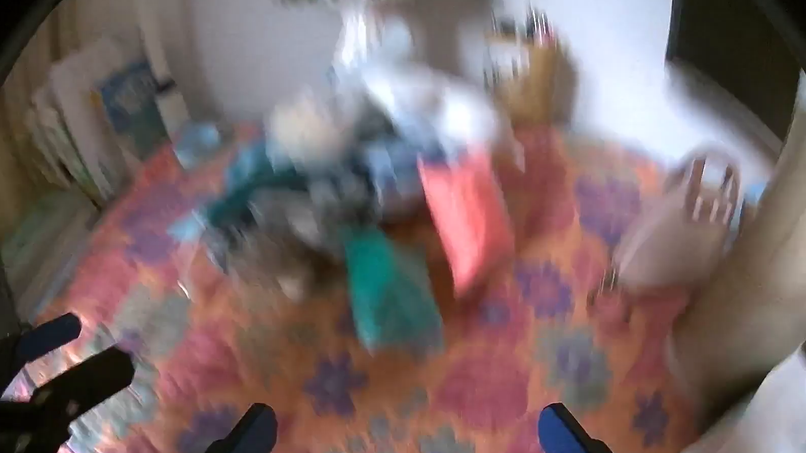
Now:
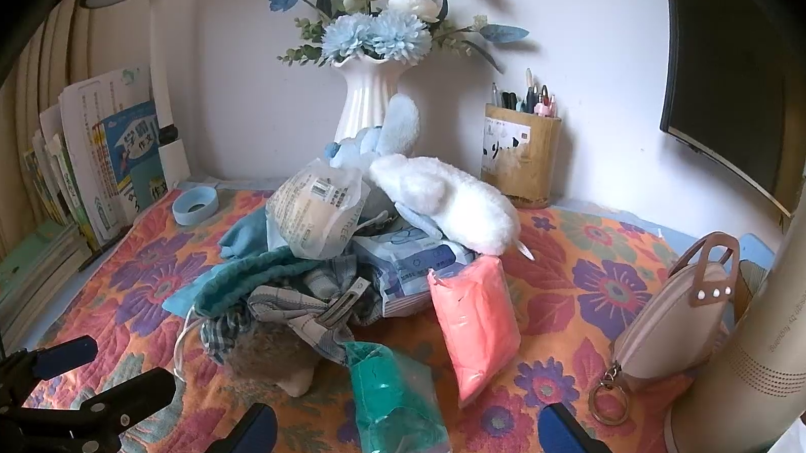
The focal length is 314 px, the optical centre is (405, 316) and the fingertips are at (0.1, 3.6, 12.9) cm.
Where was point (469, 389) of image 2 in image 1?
[464, 280]
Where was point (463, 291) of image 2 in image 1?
[453, 183]
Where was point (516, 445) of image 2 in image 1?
[513, 336]
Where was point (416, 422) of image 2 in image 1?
[412, 318]
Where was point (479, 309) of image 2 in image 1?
[470, 201]
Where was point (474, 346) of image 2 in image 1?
[468, 238]
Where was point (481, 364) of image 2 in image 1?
[475, 256]
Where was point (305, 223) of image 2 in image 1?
[304, 135]
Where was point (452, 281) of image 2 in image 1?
[442, 173]
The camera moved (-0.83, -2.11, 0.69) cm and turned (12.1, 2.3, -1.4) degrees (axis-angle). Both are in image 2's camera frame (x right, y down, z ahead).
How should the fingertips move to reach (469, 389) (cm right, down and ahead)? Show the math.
In image 1: (464, 280)
Lens distortion: too large to triangulate
Estimated depth ≈ 14.3 cm
Right of the camera ≈ 3.0 cm
Down from the camera ≈ 3.5 cm
Offset = (right, down, depth) - fingertips = (3.0, 3.5, 14.3) - (0.1, 3.6, 12.9) = (2.9, -0.1, 1.4) cm
Between the fingers? maybe
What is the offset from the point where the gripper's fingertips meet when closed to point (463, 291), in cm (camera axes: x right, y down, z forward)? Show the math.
In image 1: (453, 183)
Lens distortion: too large to triangulate
Estimated depth ≈ 13.4 cm
Right of the camera = (x - centre x) × depth / focal length = (463 - 405) × 13.4 / 314 = 2.5 cm
Down from the camera = (y - centre y) × depth / focal length = (291 - 316) × 13.4 / 314 = -1.1 cm
Offset = (right, down, depth) - fingertips = (2.5, -1.1, 13.4) - (0.1, 3.6, 12.9) = (2.4, -4.7, 0.5) cm
Between the fingers? no
